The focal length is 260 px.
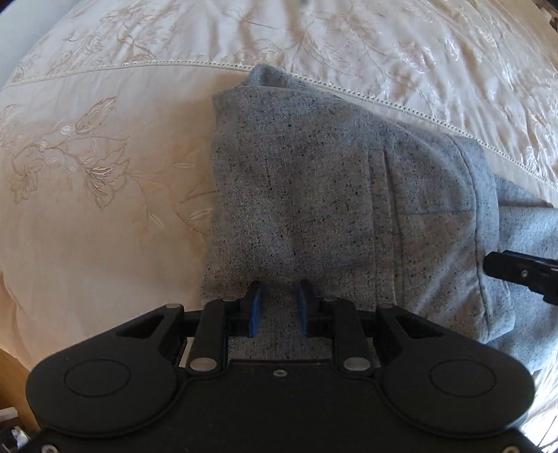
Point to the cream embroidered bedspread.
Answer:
(104,174)

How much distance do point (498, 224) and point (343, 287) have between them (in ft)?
0.473

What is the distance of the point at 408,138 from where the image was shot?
15.9cm

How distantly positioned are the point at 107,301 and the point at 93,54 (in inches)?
12.77

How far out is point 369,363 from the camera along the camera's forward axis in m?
0.061

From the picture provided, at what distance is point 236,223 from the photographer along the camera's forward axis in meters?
0.157

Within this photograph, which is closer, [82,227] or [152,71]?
[82,227]

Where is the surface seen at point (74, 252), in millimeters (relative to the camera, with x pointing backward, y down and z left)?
(-175, 20, 180)

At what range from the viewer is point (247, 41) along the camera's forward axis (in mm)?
223

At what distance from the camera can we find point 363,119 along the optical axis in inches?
6.27

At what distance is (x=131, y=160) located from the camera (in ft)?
0.628

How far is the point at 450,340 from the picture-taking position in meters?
0.062

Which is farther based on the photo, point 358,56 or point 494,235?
point 358,56

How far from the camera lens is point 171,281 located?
0.560 feet

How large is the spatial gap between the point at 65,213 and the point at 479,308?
354mm

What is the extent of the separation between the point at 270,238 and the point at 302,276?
3.0 cm

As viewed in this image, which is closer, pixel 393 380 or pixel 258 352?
pixel 393 380

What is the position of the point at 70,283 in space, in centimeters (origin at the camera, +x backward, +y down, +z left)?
(-16.9, 4.7, 18.3)
